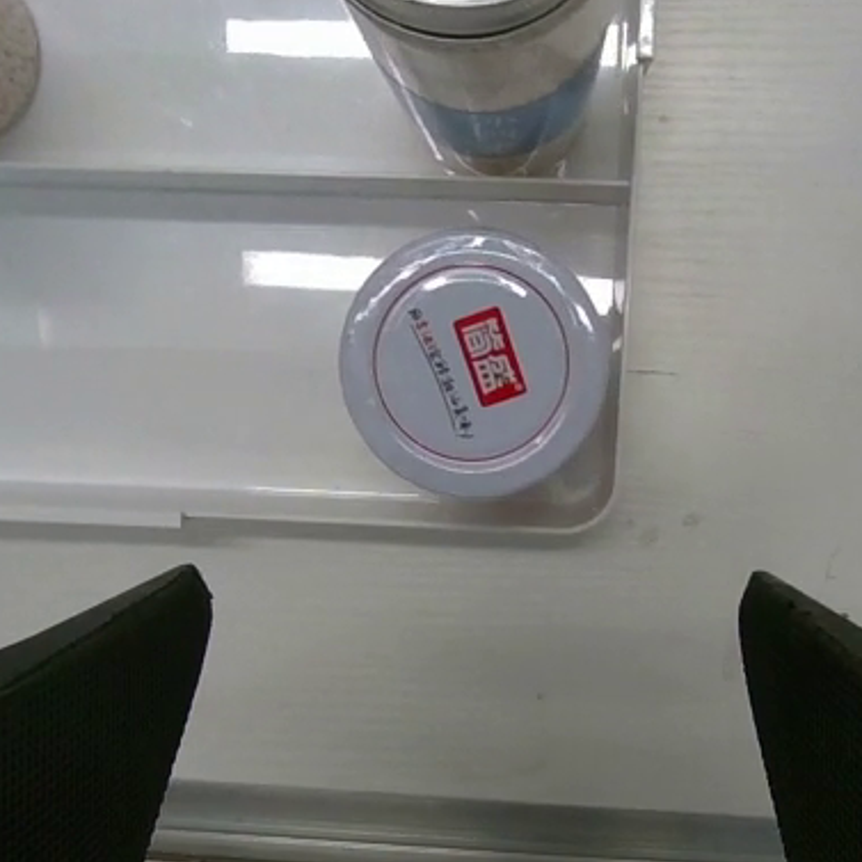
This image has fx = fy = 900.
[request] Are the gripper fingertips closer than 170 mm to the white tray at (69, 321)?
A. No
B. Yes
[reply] A
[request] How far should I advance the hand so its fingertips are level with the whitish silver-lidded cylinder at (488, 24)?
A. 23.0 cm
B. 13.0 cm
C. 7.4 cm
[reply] C
